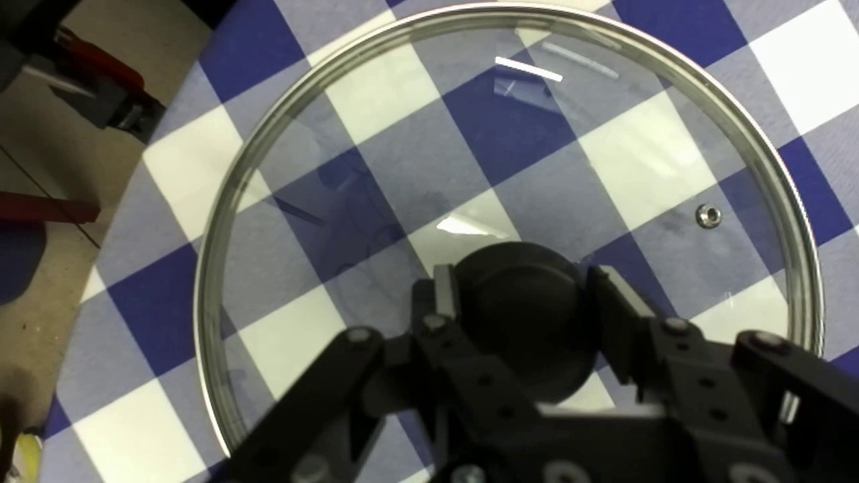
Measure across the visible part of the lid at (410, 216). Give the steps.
Actual span ≈ 23.5 cm
Edge pixels: (201, 251), (778, 156)
Span in the image = √((778 - 201)² + (251 - 156)²) = 585 px
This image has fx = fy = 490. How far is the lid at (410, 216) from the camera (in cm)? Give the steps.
Depth = focal length · actual span / span in the image = 490 · 23.5 / 585 = 19.7 cm
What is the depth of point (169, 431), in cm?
21.8
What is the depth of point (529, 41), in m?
0.201
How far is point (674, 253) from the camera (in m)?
0.204
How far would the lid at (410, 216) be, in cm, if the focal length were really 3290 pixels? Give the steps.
Depth = focal length · actual span / span in the image = 3290 · 23.5 / 585 = 132.2 cm
